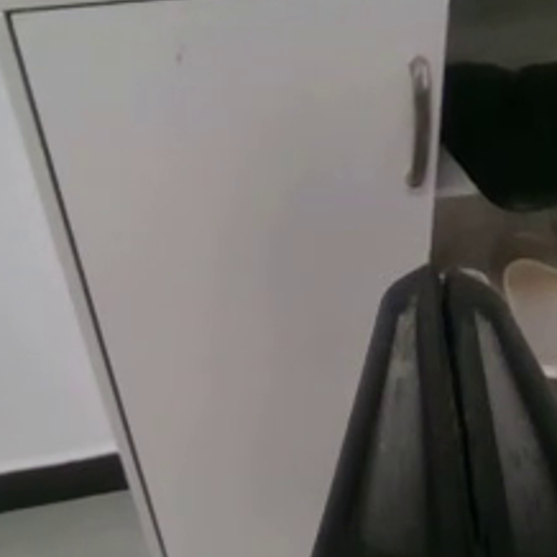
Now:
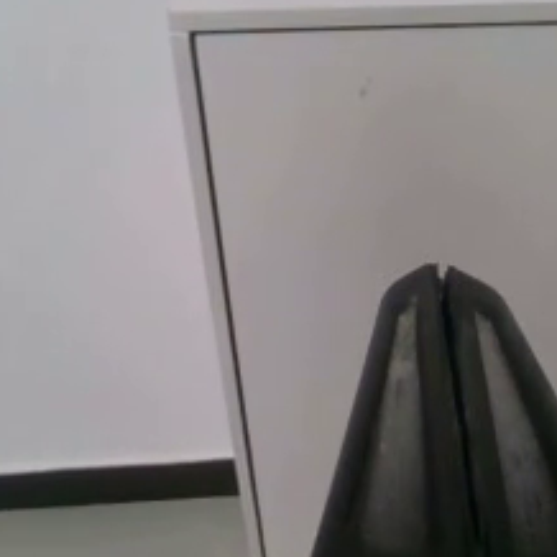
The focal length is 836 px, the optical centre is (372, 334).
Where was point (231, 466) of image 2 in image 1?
[116, 459]
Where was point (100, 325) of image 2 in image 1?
out of view
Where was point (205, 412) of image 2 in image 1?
[83, 407]
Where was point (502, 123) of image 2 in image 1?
[314, 80]
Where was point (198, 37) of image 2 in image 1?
[14, 15]
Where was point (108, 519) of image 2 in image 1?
[6, 527]
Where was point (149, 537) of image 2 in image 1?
[49, 539]
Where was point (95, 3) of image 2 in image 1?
out of view
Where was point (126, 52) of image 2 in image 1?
out of view
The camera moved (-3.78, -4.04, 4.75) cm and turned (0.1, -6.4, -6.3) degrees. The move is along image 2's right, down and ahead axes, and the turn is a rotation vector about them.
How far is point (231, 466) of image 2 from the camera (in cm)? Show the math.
Same point in image 1: (116, 459)
Lens distortion: small
Without the rotation = (116, 459) rotated by (-0.1, 6.4, 6.3) degrees = (203, 434)
Parallax in y = 434 - 466 = -32 px
Pixels from centre = 434 - 334 = 100 px
Depth = (focal length * move down - pixels from centre * move ahead) / parallax = (836 * (-4.04) - 100 * 4.75) / (-32) = (-3377.44 - 475) / (-32) = -3852.44 / (-32) = 120.4 cm
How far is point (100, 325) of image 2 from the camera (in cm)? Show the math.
Same point in image 1: out of view, so can't triangulate
Depth by eye: about 100.3 cm
